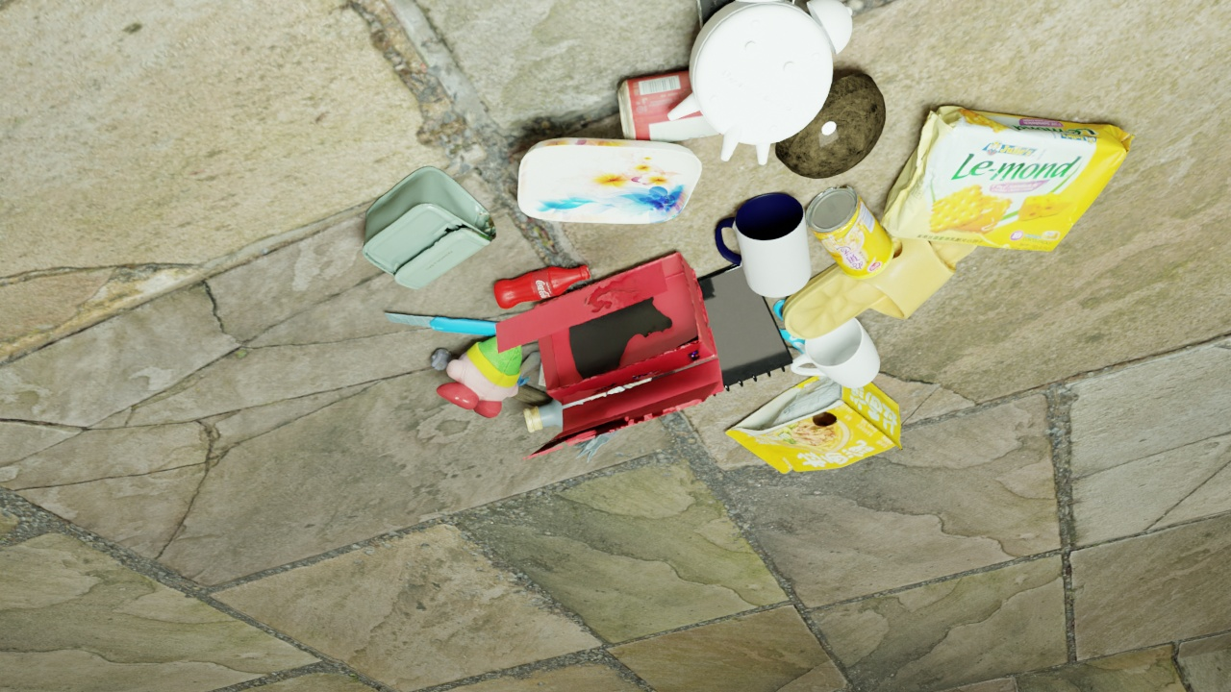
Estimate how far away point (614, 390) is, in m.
1.17
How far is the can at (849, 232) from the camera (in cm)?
104.0
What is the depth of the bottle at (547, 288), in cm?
108.9
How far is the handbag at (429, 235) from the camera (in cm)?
99.3
